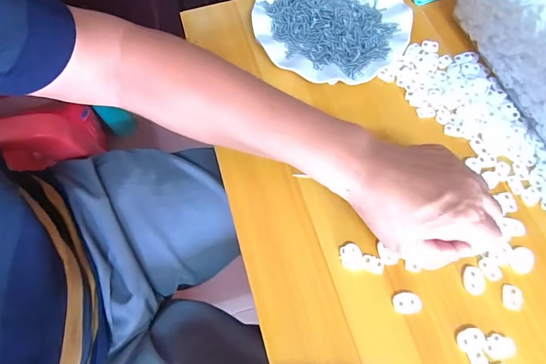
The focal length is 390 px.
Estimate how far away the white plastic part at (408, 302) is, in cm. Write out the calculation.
Edges: (392, 303), (422, 303)
Real size: about 2.7 cm
Size in pixels = 422 - 392 = 30 px
Depth = focal length * real size / size in pixels = 390 * 2.7 / 30 = 35.1 cm
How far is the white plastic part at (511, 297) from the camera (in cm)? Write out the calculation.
Edges: (512, 284), (512, 310)
Real size: about 2.3 cm
Size in pixels = 310 - 284 = 26 px
Depth = focal length * real size / size in pixels = 390 * 2.3 / 26 = 34.5 cm
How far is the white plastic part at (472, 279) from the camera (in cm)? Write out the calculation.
Edges: (473, 266), (473, 295)
Real size: about 2.6 cm
Size in pixels = 295 - 266 = 29 px
Depth = focal length * real size / size in pixels = 390 * 2.6 / 29 = 35.0 cm
